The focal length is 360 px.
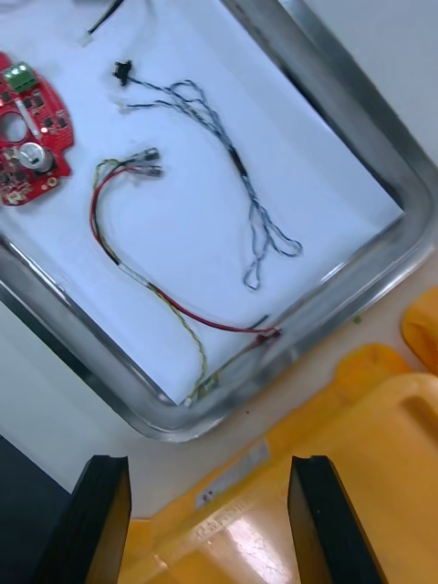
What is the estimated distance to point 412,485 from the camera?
0.29 meters

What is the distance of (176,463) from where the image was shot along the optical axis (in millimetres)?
299

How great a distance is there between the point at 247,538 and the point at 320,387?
15.6 centimetres

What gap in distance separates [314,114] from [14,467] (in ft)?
1.20

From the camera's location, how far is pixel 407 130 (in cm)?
20.1

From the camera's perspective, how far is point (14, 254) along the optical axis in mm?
257

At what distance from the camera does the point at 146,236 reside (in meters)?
0.26

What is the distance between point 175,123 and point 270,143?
0.06 metres

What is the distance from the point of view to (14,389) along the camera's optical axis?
29.2 cm

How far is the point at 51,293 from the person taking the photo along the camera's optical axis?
0.26 m

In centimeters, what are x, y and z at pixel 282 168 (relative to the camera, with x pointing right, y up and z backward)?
(4.7, 8.2, -23.8)

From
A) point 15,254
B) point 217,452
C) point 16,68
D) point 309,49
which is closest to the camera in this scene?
point 309,49

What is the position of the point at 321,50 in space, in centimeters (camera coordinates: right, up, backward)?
(6.1, 13.3, -19.6)

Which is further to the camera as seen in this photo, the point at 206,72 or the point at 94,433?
the point at 94,433

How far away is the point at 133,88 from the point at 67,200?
0.284 ft

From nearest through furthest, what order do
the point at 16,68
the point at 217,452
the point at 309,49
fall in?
the point at 309,49, the point at 16,68, the point at 217,452

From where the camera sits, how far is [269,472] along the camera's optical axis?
8.65 inches

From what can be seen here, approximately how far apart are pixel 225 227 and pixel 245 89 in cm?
8.8

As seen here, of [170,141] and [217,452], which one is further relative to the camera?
[217,452]

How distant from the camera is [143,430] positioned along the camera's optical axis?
257mm

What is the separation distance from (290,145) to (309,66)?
1.78 inches

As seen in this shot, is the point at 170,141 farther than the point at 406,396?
Yes

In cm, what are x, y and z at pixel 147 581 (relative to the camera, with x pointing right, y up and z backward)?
(-4.4, -20.1, -24.6)
